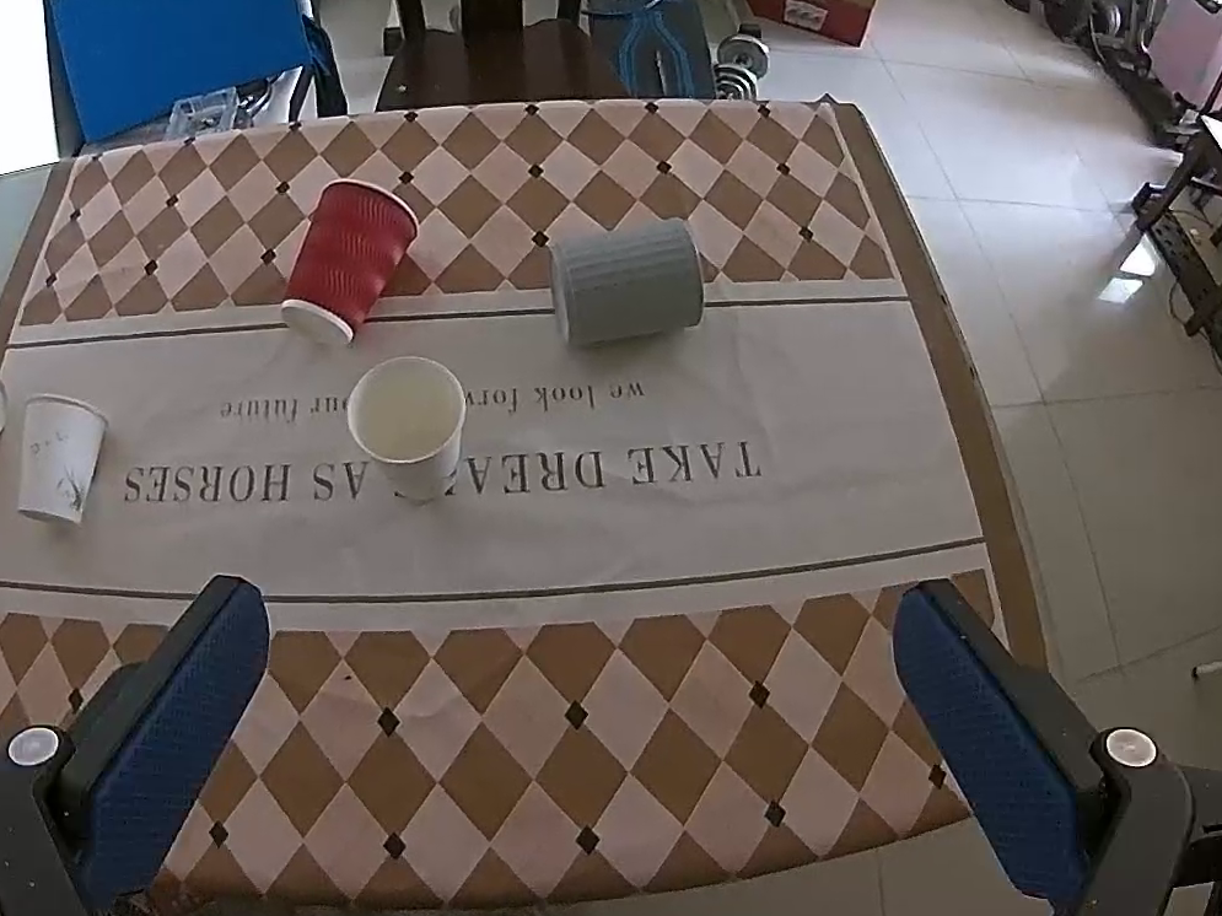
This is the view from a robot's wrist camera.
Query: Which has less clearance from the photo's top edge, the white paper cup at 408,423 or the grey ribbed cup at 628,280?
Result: the grey ribbed cup
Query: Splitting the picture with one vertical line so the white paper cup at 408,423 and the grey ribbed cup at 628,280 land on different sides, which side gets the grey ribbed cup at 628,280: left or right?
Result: right
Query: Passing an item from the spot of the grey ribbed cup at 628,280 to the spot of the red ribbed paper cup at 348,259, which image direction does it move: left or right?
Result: left
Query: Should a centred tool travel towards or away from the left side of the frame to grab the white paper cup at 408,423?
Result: towards
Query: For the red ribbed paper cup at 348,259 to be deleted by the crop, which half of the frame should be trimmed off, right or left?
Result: left
